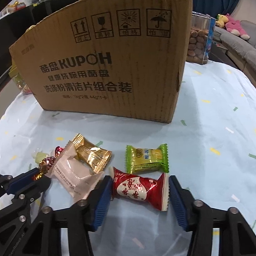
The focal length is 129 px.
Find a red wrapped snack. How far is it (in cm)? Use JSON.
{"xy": [140, 188], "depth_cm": 10.6}
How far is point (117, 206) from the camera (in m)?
0.116
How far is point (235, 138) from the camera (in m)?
0.147
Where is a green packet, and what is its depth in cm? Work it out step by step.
Pixel: (146, 158)
Edges: (125, 160), (167, 158)
Size in the image = √((167 - 125)² + (160 - 158)²) = 42 px
Real size ≈ 4.4 cm
Distance from the camera = focal length · real size / size in the image = 129 · 4.4 / 42 = 13.5 cm
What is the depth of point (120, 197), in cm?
12.1
